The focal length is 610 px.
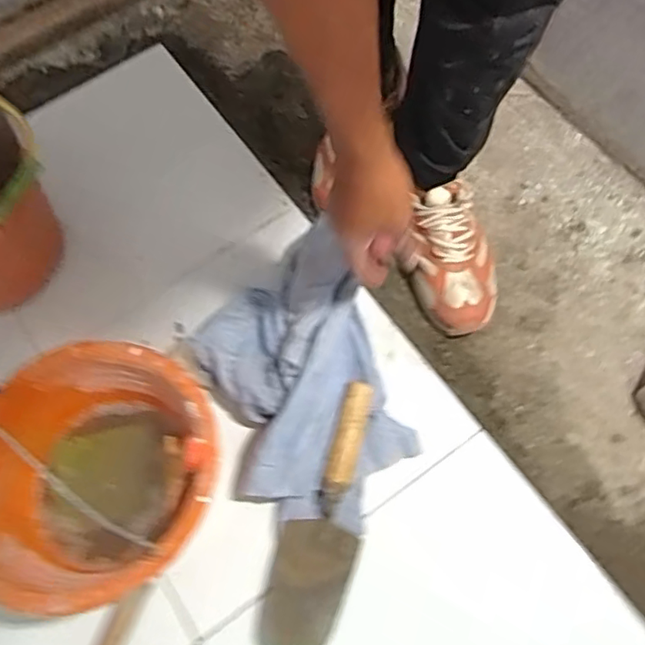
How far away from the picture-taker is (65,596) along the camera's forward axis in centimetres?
54.0

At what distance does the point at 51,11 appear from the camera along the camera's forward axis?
3.694 ft

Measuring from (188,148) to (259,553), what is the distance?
600 millimetres

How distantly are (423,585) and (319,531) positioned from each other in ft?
0.51

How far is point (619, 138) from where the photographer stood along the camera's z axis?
885 mm

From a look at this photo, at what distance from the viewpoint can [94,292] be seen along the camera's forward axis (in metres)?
0.86

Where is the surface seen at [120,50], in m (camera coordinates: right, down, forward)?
(-0.361, -0.486, 1.094)

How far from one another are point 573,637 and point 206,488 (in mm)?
443

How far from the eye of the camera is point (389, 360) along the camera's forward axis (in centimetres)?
77.1

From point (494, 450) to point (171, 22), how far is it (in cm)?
94.4

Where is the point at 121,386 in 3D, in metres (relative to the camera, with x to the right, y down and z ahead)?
(-0.219, 0.070, 0.665)

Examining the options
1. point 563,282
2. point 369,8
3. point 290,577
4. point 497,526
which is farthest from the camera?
point 563,282

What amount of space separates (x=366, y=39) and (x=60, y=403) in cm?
49.7

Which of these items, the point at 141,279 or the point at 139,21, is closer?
the point at 141,279

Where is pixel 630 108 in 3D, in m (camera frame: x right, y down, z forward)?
(0.425, -0.295, 0.836)

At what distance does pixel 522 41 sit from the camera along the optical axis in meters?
0.57

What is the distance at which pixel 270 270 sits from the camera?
0.84 m

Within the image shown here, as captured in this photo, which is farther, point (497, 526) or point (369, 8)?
point (497, 526)

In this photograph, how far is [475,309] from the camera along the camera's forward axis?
795 millimetres

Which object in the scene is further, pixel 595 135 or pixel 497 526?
pixel 595 135

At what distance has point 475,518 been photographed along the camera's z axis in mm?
748

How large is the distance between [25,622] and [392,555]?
43.8cm

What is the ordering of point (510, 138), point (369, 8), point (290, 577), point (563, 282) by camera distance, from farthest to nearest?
point (510, 138)
point (563, 282)
point (290, 577)
point (369, 8)
